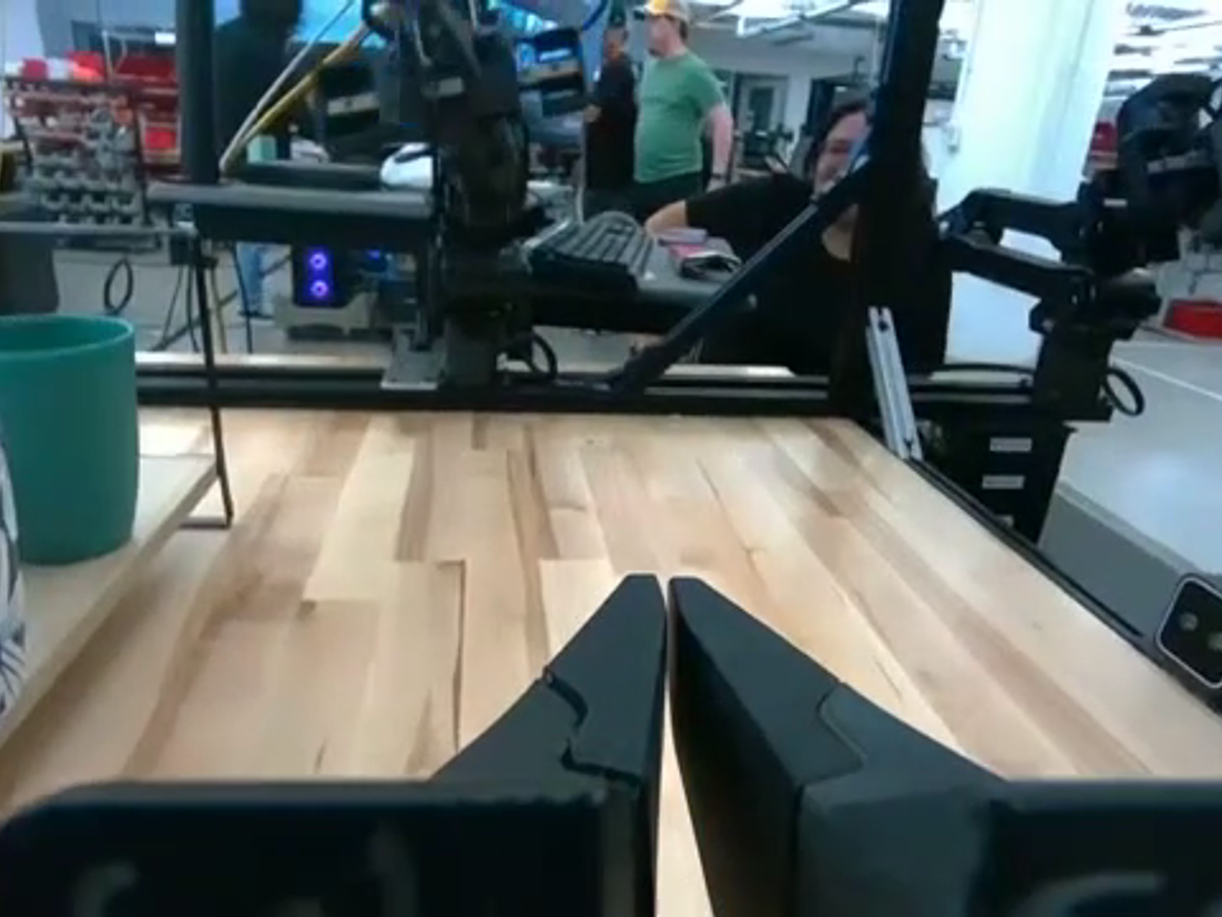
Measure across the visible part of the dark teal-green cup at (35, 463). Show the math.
True size ~ 11.8 cm
Endpoints: (30, 315), (40, 565)
Apparent size = sqrt((40 - 30)**2 + (565 - 315)**2) = 250 px
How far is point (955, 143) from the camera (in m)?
3.535
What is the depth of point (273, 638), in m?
0.340
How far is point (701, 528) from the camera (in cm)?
45.3
